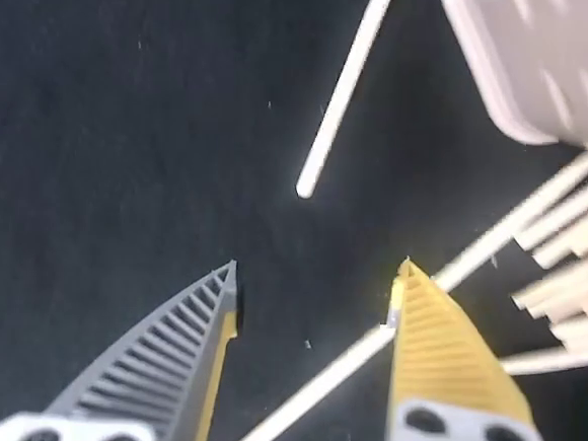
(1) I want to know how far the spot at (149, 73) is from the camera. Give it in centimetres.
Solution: 15.8 cm
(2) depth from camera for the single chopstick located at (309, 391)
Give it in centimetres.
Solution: 18.8 cm
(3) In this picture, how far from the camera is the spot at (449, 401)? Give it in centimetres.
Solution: 8.4 cm
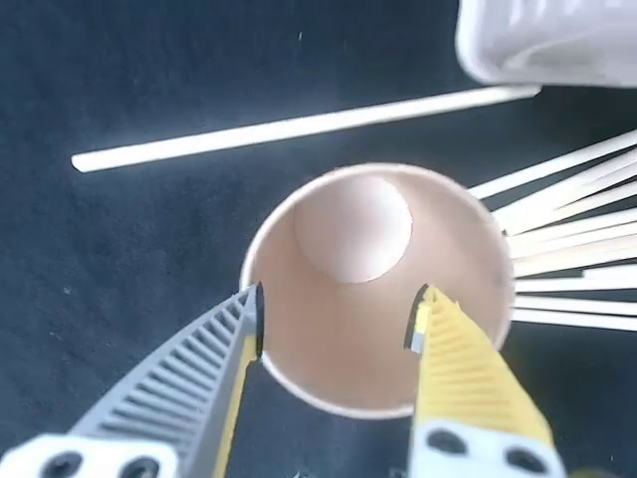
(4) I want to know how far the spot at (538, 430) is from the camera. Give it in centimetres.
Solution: 7.9 cm
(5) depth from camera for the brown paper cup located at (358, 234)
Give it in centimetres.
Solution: 21.6 cm
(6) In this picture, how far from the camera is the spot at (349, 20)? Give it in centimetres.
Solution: 18.5 cm
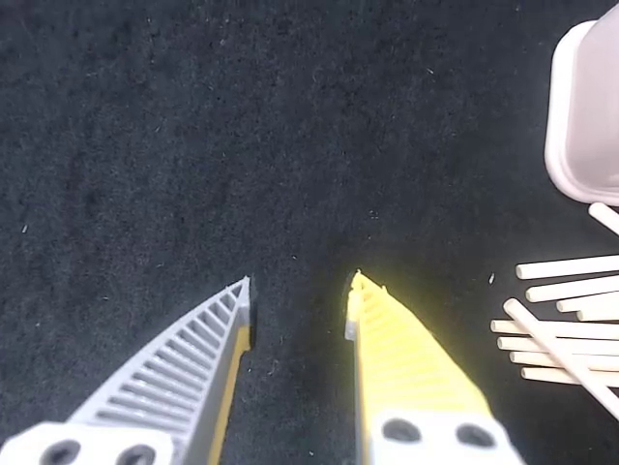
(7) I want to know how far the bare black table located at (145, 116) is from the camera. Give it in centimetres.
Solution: 17.5 cm
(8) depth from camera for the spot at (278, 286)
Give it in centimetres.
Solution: 16.8 cm
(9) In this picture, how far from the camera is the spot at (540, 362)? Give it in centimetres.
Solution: 16.4 cm
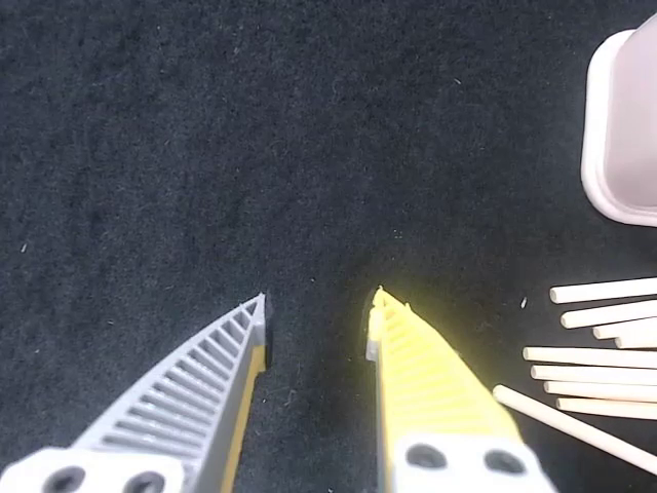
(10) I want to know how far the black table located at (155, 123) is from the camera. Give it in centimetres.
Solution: 17.4 cm
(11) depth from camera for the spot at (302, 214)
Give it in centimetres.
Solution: 17.0 cm
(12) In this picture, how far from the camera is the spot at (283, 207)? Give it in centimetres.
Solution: 17.0 cm
